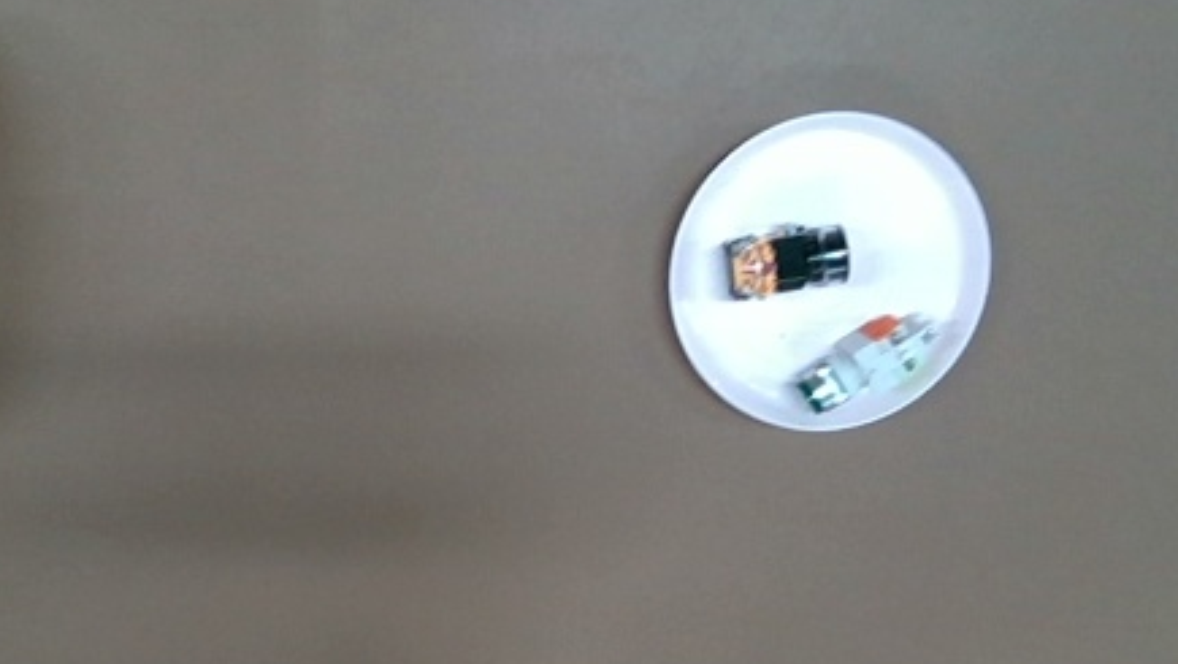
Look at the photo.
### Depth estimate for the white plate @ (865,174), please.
About 23.8 in.

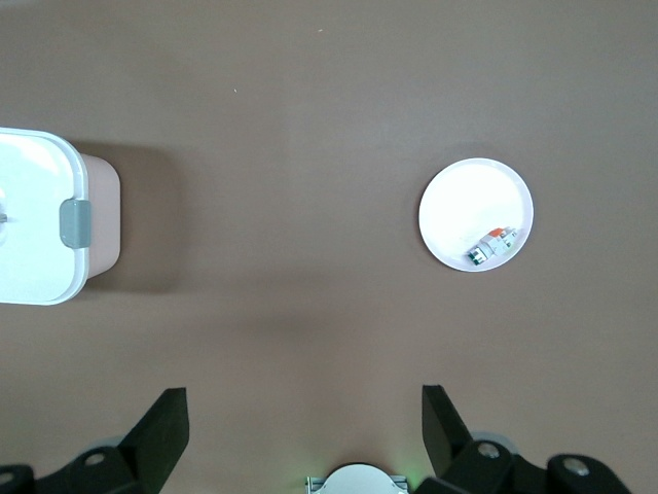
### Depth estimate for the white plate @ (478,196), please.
About 25.7 in.

